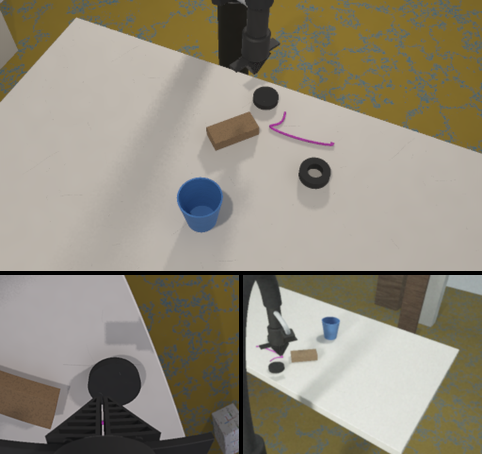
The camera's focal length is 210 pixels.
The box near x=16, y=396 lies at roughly 21.2 cm from the camera.
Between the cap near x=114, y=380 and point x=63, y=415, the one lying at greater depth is point x=63, y=415.
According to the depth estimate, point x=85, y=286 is 18.4 cm from the camera.
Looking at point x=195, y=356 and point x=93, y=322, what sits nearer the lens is point x=93, y=322.
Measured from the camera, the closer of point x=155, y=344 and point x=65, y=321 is point x=65, y=321.
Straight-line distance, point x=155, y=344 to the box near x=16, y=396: 95.6 cm.
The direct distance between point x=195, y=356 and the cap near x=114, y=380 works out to 104.2 cm.
